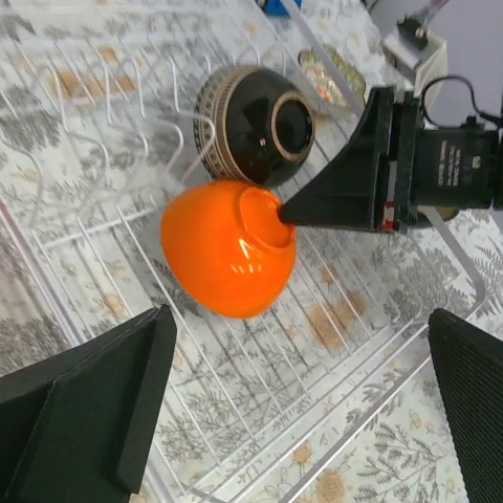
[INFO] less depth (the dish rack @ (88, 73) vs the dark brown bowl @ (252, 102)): The dark brown bowl.
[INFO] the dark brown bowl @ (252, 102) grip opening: 3 inches.
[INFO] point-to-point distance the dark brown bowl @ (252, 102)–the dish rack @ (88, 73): 7 inches.
